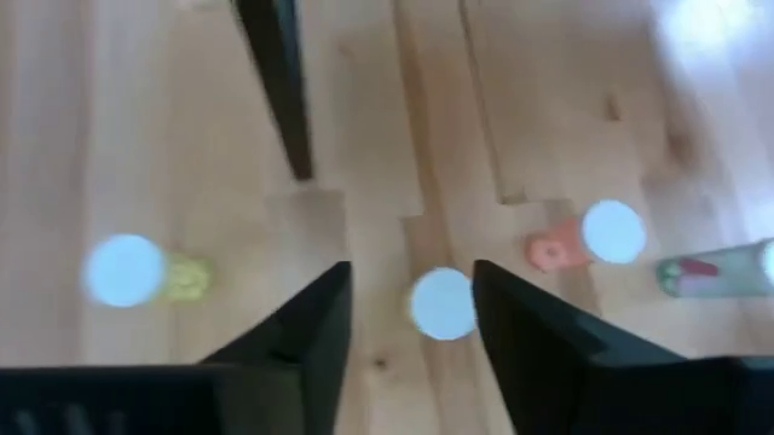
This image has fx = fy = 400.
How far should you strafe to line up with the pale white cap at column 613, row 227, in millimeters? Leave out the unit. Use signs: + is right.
81
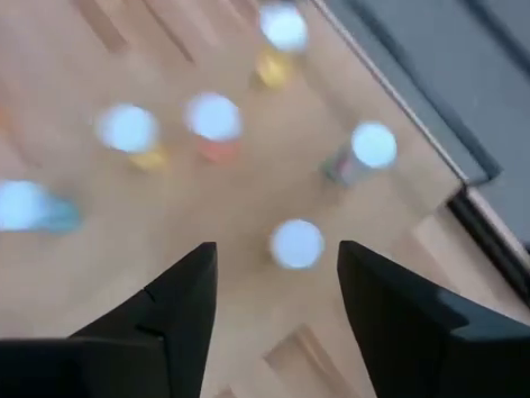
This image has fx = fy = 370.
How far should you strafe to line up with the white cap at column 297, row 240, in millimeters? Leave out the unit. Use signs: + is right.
14
